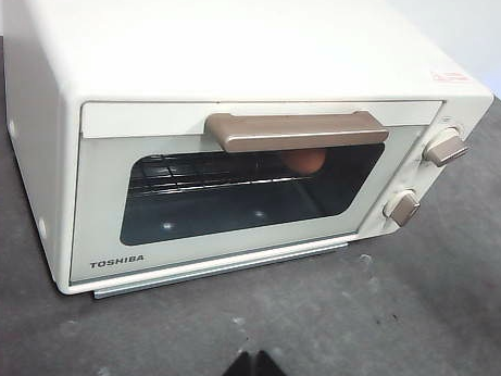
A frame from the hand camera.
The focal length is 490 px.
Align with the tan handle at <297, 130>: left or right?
Right

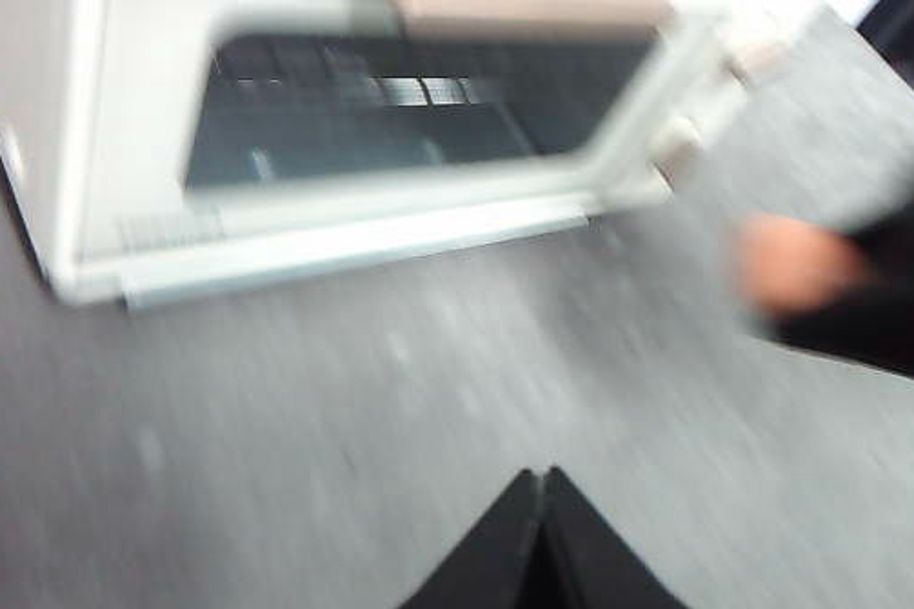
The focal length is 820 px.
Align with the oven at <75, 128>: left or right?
Left

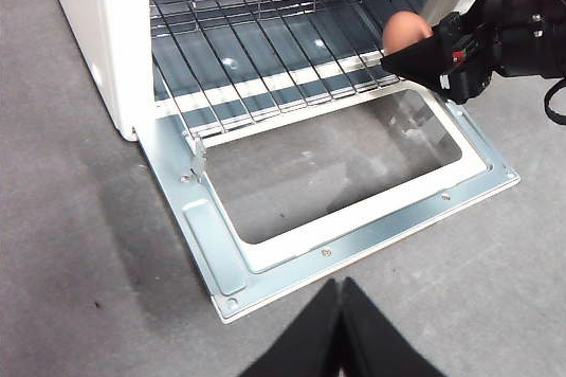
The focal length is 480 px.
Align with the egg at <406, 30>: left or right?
Right

